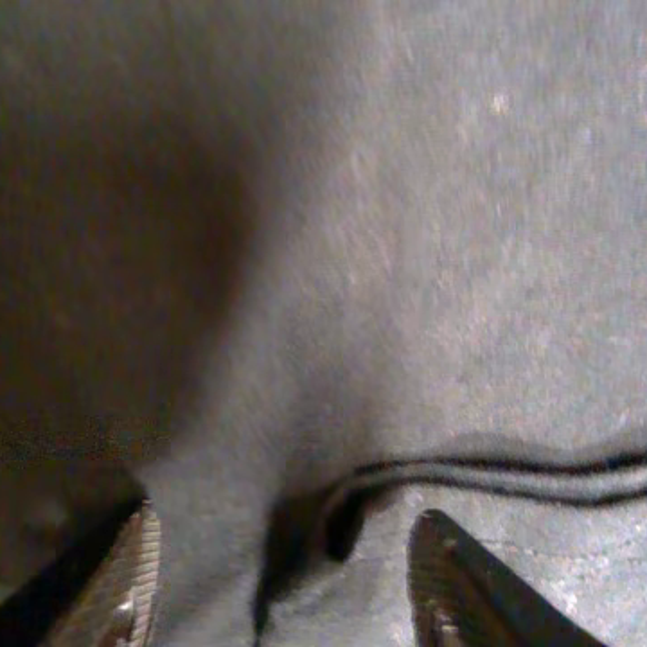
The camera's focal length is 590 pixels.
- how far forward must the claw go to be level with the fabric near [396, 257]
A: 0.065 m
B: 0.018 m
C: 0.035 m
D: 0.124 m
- B
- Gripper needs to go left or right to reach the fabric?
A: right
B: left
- A
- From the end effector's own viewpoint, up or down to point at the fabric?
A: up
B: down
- A
